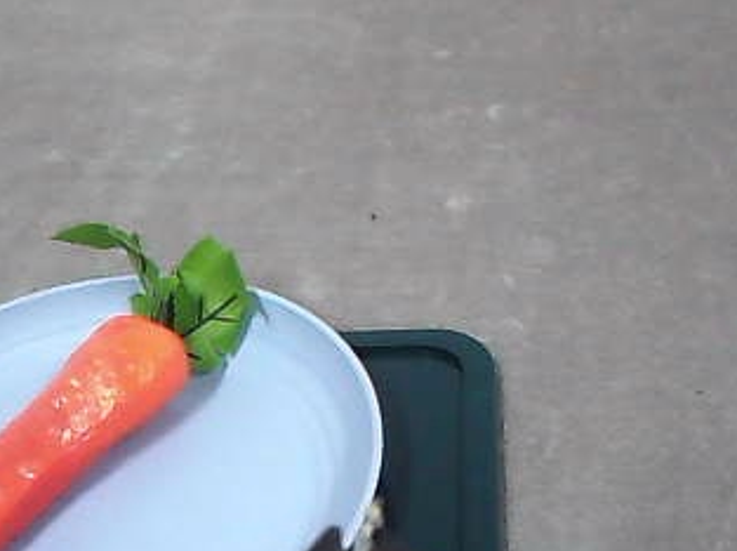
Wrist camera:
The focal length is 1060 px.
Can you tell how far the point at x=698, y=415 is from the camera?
38.6 centimeters.
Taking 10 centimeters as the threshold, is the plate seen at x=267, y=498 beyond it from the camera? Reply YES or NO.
YES.
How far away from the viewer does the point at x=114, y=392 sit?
36.2 centimeters.
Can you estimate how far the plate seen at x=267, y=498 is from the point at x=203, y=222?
18.7 centimeters.
